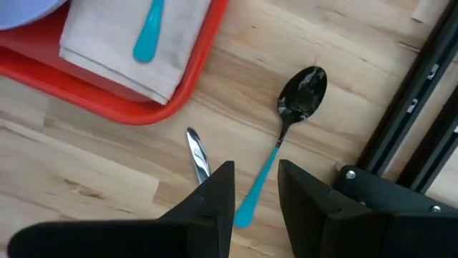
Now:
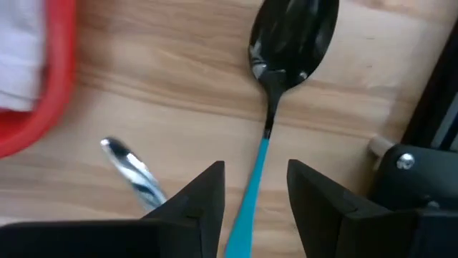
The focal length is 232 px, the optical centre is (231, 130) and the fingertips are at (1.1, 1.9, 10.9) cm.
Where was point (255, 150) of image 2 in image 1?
[269, 152]
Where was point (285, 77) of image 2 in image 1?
[294, 116]
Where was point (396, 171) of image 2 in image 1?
[345, 180]
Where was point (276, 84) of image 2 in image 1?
[289, 119]
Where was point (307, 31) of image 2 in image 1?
[310, 96]
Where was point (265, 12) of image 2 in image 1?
[291, 81]
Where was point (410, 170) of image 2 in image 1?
[352, 180]
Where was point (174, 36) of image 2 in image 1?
[241, 83]
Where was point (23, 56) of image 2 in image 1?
[172, 78]
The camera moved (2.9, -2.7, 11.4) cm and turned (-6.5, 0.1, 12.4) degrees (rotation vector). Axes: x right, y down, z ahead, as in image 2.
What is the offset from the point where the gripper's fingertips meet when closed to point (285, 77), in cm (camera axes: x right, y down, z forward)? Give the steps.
In image 1: (294, 116)
Lens distortion: small
Corrected for the turn = (294, 116) rotated by (6.5, -0.1, -12.4) degrees = (287, 76)
Parallax in x = 287 - 285 = 2 px, too small to triangulate
Estimated depth ≈ 13.6 cm
Right of the camera = (x - centre x) · depth / focal length = (285 - 231) · 13.6 / 232 = 3.2 cm
Down from the camera = (y - centre y) · depth / focal length = (77 - 130) · 13.6 / 232 = -3.1 cm
From the fingertips = (right, down, depth) - fingertips = (3.2, -3.1, 13.6) - (1.1, 1.9, 10.9) = (2.1, -5.0, 2.7) cm
Would closing now pinch that exact spot? no
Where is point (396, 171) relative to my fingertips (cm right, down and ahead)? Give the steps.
In image 1: (345, 180)
Lens distortion: small
Corrected for the turn = (345, 180) rotated by (6.5, -0.1, -12.4) degrees = (348, 128)
Parallax in x = 348 - 396 = -48 px
Pixels from centre = 348 - 231 = 117 px
Depth = (focal length · move right - pixels from centre · move ahead) / parallax = (232 · 2.9 - 117 · 11.4) / (-48) = (672.8 - 1333.8) / (-48) = -661 / (-48) = 13.8 cm
Right of the camera = (x - centre x) · depth / focal length = (396 - 231) · 13.8 / 232 = 9.8 cm
Down from the camera = (y - centre y) · depth / focal length = (171 - 130) · 13.8 / 232 = 2.4 cm
From the fingertips = (right, down, depth) - fingertips = (9.8, 2.4, 13.8) - (1.1, 1.9, 10.9) = (8.7, 0.5, 2.9) cm
Would closing now pinch that exact spot? no
